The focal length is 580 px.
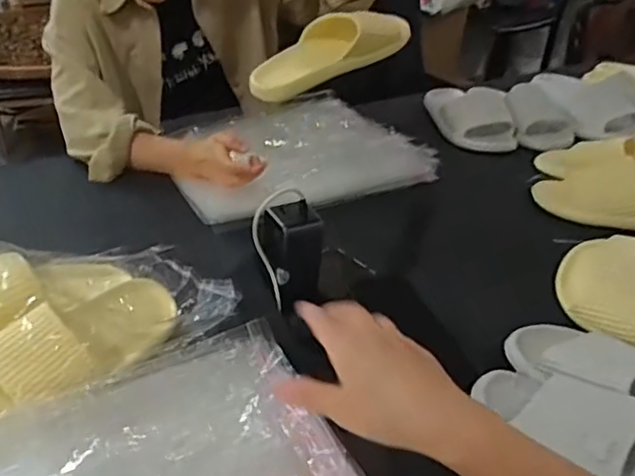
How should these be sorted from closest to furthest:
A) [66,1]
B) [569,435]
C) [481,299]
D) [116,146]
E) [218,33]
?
1. [569,435]
2. [481,299]
3. [116,146]
4. [66,1]
5. [218,33]

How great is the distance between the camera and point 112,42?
112.8cm

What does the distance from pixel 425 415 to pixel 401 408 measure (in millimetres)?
13

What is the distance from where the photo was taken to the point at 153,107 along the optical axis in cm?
120.5

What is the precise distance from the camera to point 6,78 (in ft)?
8.285

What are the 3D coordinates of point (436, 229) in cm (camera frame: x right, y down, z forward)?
(15.7, -0.8, 85.3)

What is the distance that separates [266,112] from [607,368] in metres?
0.797

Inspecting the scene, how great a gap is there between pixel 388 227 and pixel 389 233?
14 millimetres

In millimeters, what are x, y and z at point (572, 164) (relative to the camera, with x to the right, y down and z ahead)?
(389, -111, 1023)

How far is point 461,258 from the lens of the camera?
0.819 m

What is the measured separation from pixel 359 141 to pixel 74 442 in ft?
2.617

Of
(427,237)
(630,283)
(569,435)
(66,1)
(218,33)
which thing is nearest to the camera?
(569,435)

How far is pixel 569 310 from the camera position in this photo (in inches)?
28.14

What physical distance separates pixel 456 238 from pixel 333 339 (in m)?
0.489

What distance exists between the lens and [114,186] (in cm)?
98.0

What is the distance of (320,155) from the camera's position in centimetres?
109.5

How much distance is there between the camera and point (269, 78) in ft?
2.766

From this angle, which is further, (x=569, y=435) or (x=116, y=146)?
(x=116, y=146)

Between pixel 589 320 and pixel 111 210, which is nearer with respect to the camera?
pixel 589 320

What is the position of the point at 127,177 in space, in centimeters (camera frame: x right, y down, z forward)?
(-33.5, -10.7, 98.9)

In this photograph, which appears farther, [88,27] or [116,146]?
[88,27]

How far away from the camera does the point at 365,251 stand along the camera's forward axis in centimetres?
85.8

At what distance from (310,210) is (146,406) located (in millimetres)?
275
